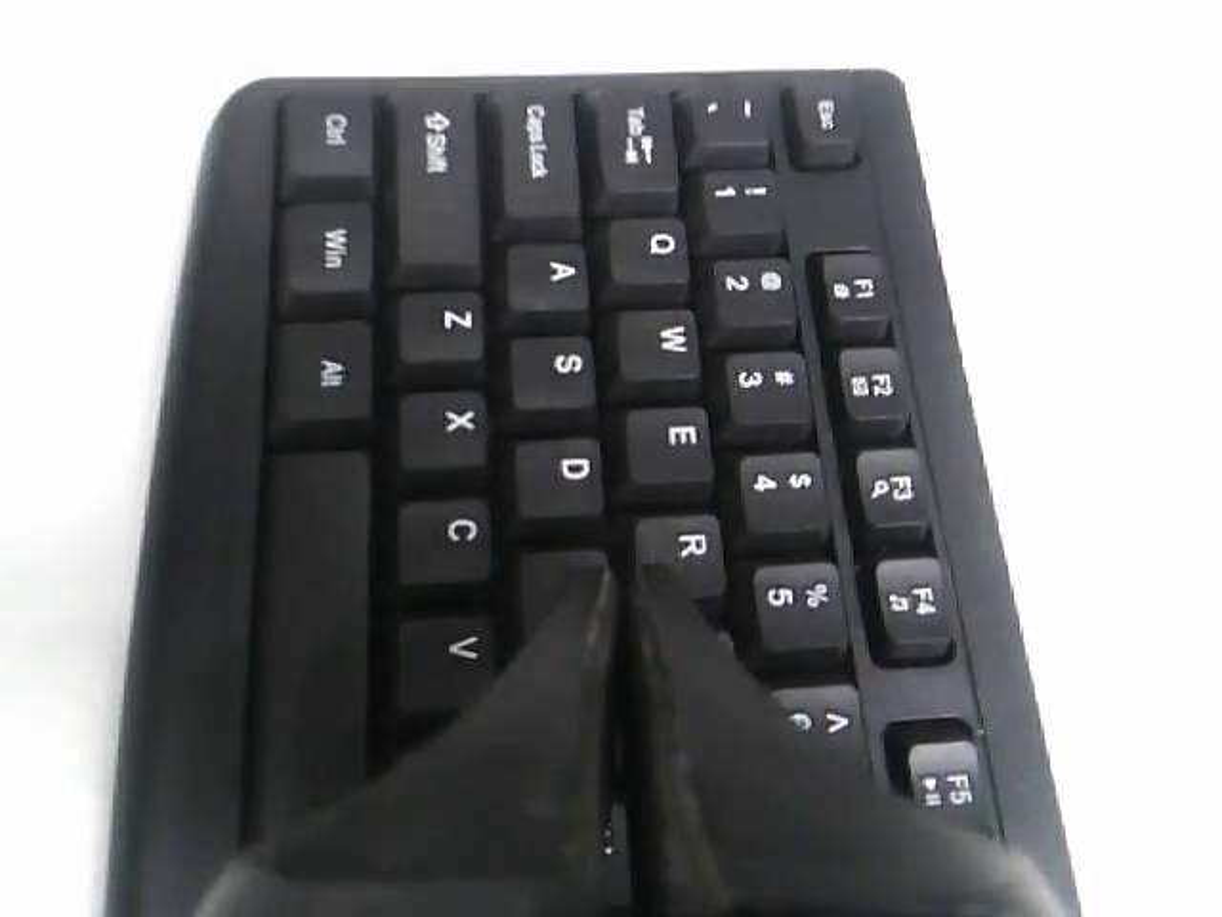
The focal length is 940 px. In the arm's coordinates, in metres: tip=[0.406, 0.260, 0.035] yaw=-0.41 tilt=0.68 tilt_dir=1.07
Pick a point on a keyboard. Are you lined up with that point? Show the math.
Keyboard: at (510, 333)
Going straight down, the gripper lands at: (601, 691)
Gap right in the image ≈ -0.017 m
Gap up in the image ≈ 0.061 m
Image right, in the arm's axes = (cos(yaw), sin(yaw)) = (cos(-0.41), sin(-0.41)) = (0.917, -0.399)
Image up, in the arm's axes = (-sin(yaw), cos(yaw)) = (0.399, 0.917)
Move = gap right · image right + gap up · image up = -0.017 · (0.917, -0.399) + 0.061 · (0.399, 0.917) = (0.009, 0.063) m
Target = tip + move = (0.406, 0.260) + (0.009, 0.063) = (0.415, 0.323) m
Length of the move = √(0.009² + 0.063²) = 0.064 m
Lined up (within 0.02 m)? 0.064 ≥ 0.02, so no
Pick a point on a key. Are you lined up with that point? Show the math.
Key: at (319, 362)
Going straight down, the gripper lands at: (601, 691)
Gap right in the image ≈ -0.050 m
Gap up in the image ≈ 0.054 m
Image right, in the arm's axes = (cos(yaw), sin(yaw)) = (cos(-0.41), sin(-0.41)) = (0.917, -0.399)
Image up, in the arm's axes = (-sin(yaw), cos(yaw)) = (0.399, 0.917)
Move = gap right · image right + gap up · image up = -0.050 · (0.917, -0.399) + 0.054 · (0.399, 0.917) = (-0.024, 0.069) m
Target = tip + move = (0.406, 0.260) + (-0.024, 0.069) = (0.382, 0.329) m
Length of the move = √((-0.024)² + 0.069²) = 0.073 m
Lined up (within 0.02 m)? 0.073 ≥ 0.02, so no
